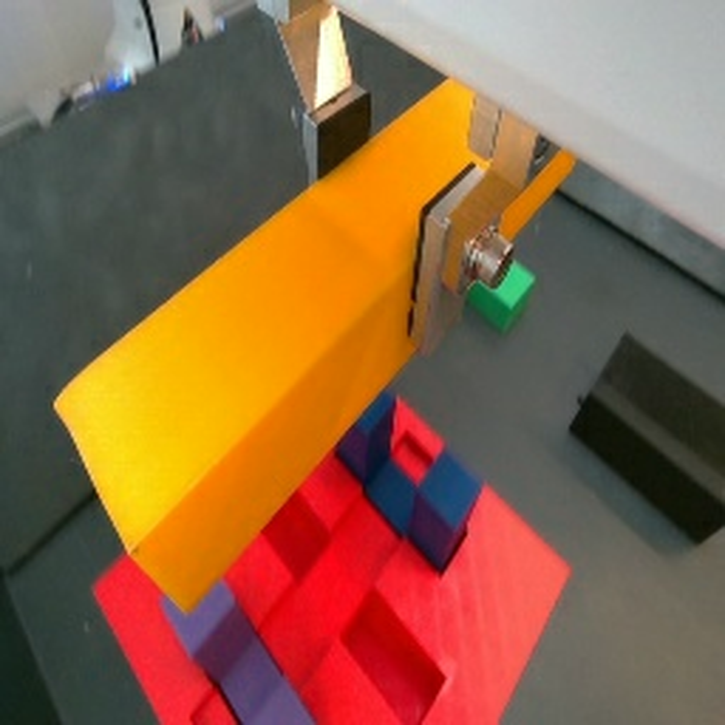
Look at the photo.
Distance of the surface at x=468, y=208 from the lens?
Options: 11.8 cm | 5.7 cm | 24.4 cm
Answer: 11.8 cm
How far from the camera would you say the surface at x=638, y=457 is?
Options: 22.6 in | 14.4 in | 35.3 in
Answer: 14.4 in
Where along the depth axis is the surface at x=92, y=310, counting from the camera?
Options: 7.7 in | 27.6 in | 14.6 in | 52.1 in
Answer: 14.6 in
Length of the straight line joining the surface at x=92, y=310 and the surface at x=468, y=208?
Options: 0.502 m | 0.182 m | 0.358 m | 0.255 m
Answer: 0.358 m
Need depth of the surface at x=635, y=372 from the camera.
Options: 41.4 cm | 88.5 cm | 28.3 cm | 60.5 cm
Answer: 41.4 cm
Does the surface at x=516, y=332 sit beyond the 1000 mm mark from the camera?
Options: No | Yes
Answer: No
